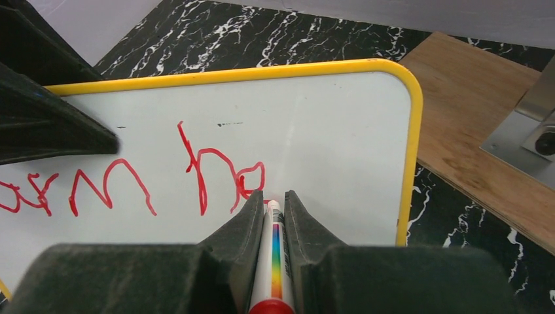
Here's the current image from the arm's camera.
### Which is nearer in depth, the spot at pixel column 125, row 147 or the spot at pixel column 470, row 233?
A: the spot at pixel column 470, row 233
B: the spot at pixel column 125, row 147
B

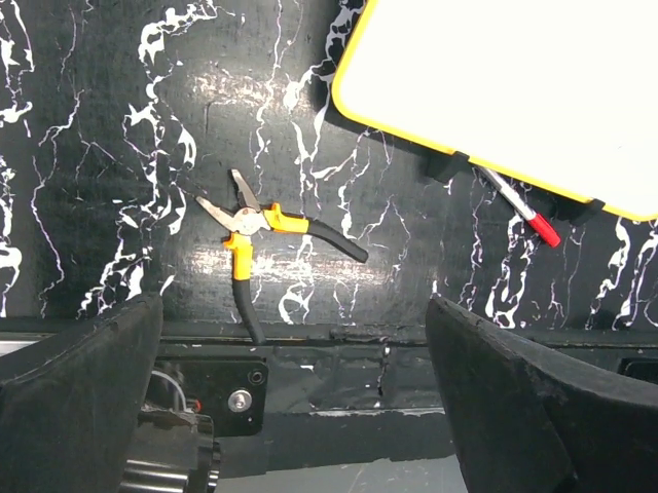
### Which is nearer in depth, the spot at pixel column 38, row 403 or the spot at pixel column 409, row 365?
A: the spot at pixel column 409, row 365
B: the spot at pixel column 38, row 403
B

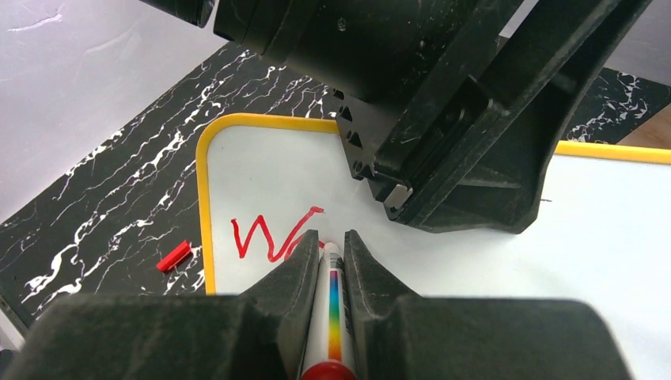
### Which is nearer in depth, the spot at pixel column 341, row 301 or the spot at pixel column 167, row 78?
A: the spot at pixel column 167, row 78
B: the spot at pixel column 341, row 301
B

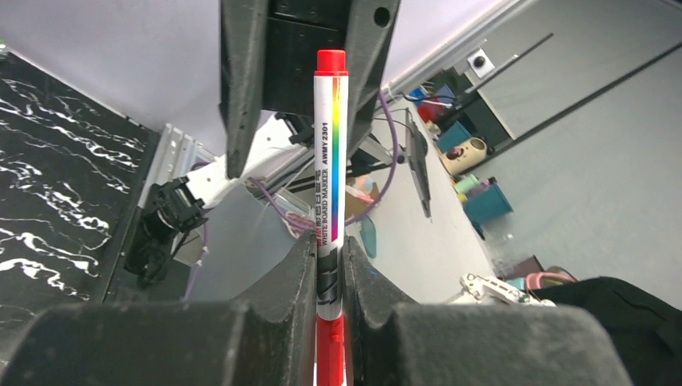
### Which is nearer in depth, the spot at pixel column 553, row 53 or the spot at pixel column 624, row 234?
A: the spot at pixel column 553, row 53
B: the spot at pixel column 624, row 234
B

